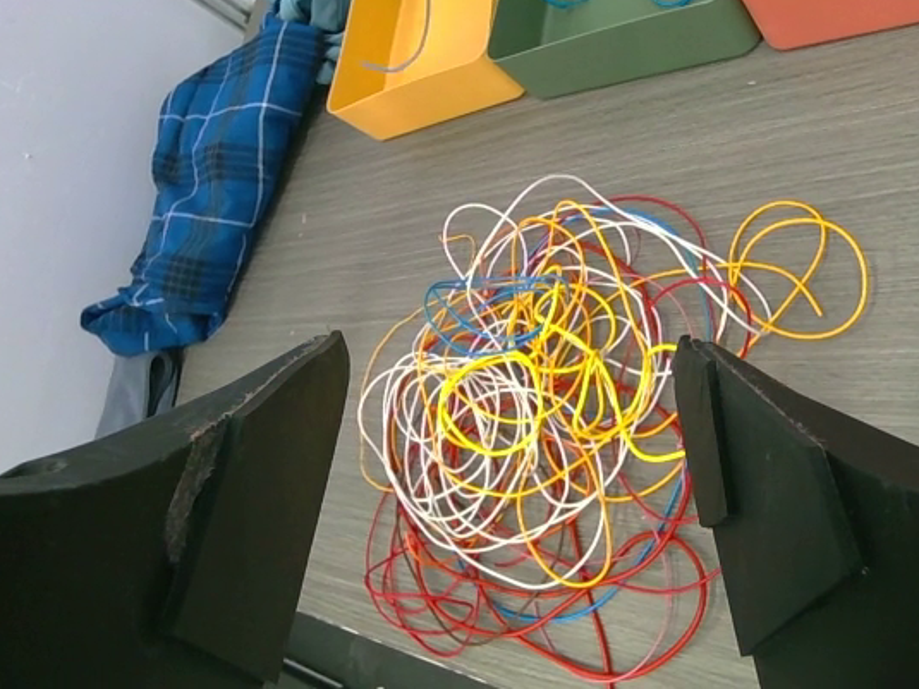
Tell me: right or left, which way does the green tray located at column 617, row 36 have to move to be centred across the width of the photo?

left

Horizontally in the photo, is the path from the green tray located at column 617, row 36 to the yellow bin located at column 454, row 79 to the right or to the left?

left

